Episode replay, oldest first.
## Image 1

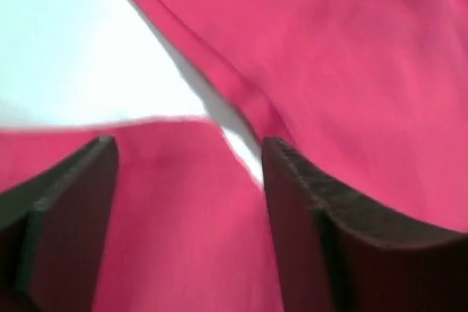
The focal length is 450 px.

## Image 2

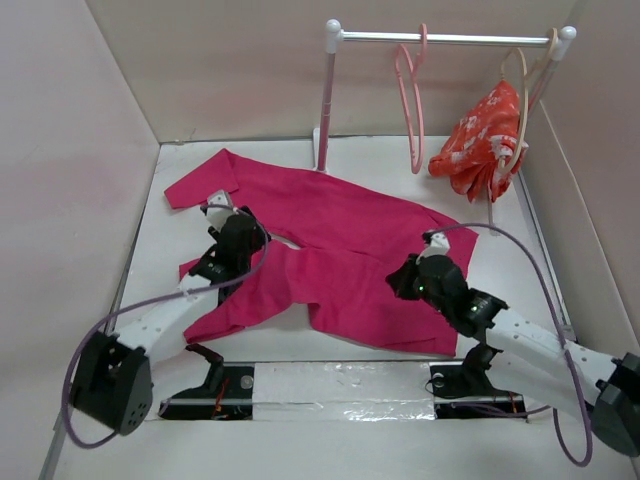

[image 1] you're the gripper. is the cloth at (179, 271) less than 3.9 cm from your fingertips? no
